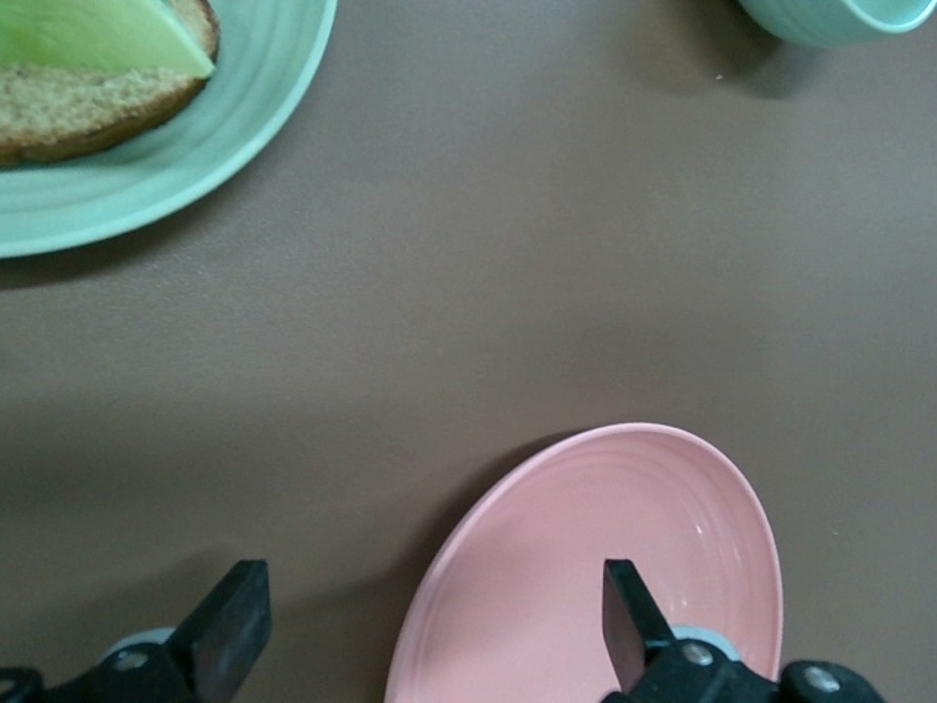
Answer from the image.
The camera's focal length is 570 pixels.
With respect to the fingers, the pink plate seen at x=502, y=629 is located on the right.
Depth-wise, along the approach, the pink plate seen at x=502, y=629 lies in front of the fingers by 5.4 centimetres.
